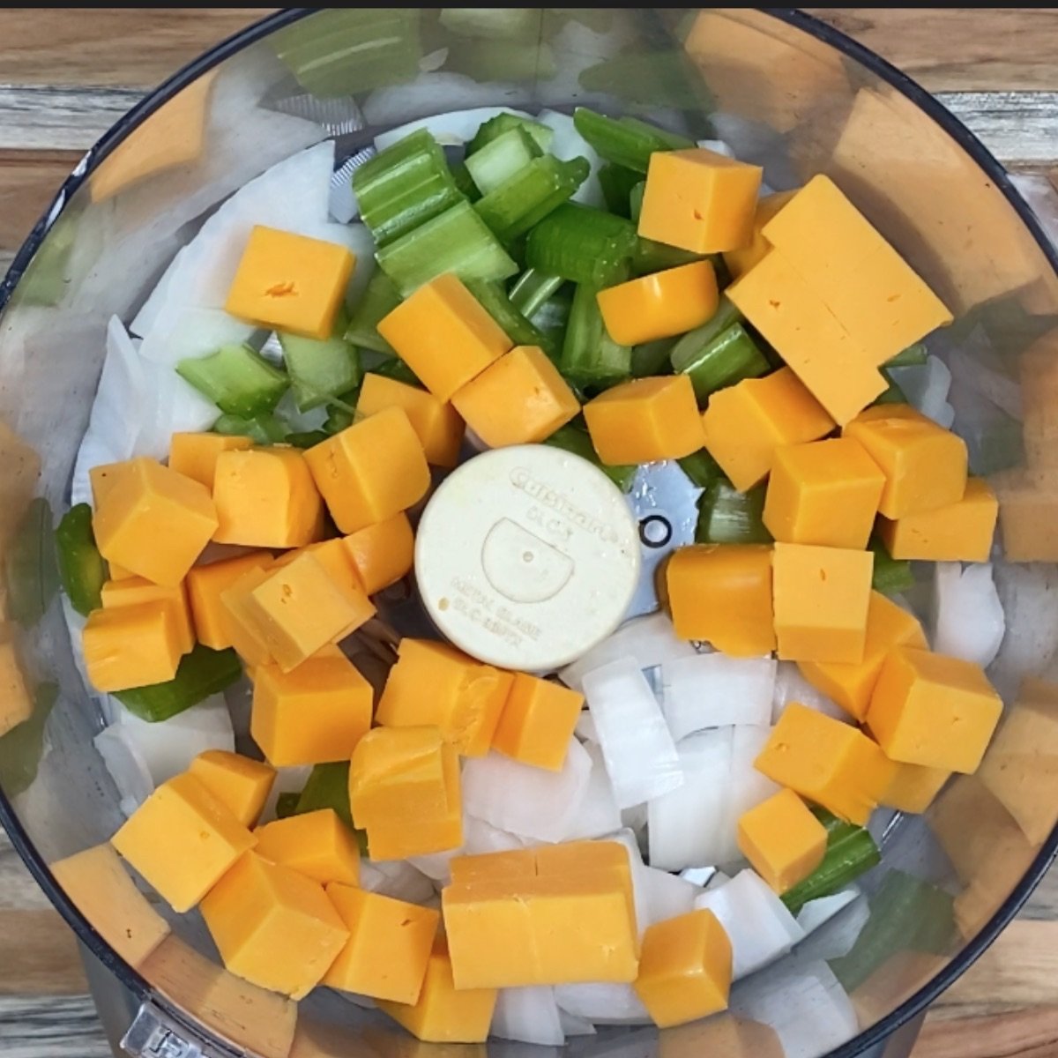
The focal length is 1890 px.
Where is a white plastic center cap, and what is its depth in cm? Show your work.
Pixel: (527, 556)
Opposite edges: (449, 637), (605, 476)
Size in pixels = √((605 - 449)² + (637 - 476)²) = 224 px
Real size ≈ 4.3 cm
Distance = focal length · real size / size in pixels = 1890 · 4.3 / 224 = 36.3 cm
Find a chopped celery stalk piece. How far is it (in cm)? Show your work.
Pixel: (445, 252)
Opposite edges: (377, 260), (499, 244)
Size in pixels = √((499 - 377)² + (260 - 244)²) = 123 px
Real size ≈ 2.4 cm
Distance = focal length · real size / size in pixels = 1890 · 2.4 / 123 = 36.9 cm
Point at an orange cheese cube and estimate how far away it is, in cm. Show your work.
Pixel: (273, 926)
Opposite edges: (221, 878), (324, 972)
Size in pixels = √((324 - 221)² + (972 - 878)²) = 139 px
Real size ≈ 2.5 cm
Distance = focal length · real size / size in pixels = 1890 · 2.5 / 139 = 34.0 cm
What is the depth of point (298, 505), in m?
0.36
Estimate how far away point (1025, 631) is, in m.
0.37
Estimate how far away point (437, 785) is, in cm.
34.5
